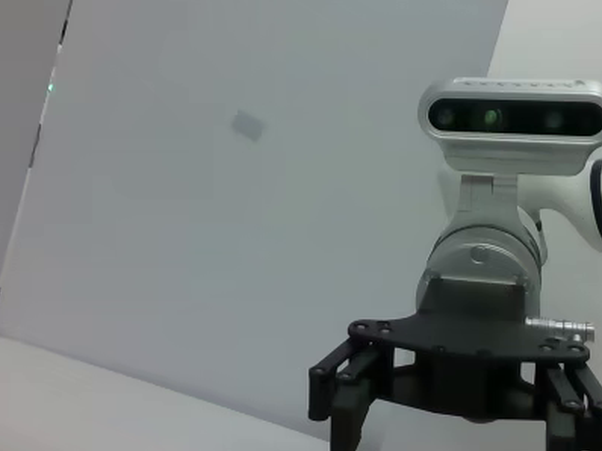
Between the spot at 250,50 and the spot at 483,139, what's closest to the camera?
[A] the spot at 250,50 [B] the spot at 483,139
[B] the spot at 483,139
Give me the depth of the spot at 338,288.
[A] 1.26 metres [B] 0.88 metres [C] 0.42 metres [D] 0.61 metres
[B] 0.88 metres
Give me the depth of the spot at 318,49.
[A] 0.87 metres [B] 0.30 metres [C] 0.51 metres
[A] 0.87 metres
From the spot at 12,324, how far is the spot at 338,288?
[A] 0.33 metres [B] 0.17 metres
[A] 0.33 metres
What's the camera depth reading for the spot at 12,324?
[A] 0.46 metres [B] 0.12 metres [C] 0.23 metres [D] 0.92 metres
[D] 0.92 metres
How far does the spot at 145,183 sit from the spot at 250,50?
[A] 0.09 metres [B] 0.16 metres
[B] 0.16 metres
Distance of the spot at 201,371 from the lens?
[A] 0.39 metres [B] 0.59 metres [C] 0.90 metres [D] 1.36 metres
[C] 0.90 metres
